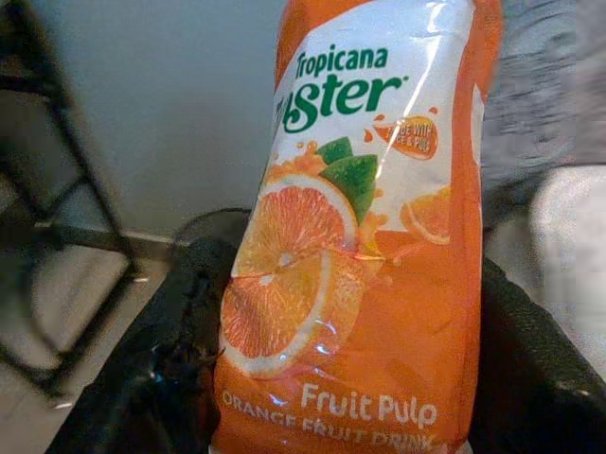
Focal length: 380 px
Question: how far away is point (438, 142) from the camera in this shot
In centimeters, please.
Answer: ~7.0 cm.

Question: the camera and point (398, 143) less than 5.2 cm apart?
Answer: Nope.

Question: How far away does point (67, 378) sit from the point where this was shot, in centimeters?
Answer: ~84.3 cm.

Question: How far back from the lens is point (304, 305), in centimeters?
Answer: ~6.3 cm.

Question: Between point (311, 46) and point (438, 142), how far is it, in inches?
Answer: ~1.3 in.

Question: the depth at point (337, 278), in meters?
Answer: ~0.063 m.

